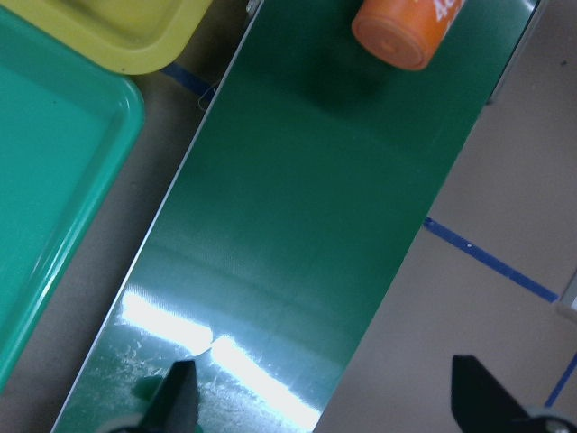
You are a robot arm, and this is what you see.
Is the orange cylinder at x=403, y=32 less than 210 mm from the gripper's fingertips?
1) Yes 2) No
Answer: 1)
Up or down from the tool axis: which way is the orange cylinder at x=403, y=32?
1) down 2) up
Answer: 2)
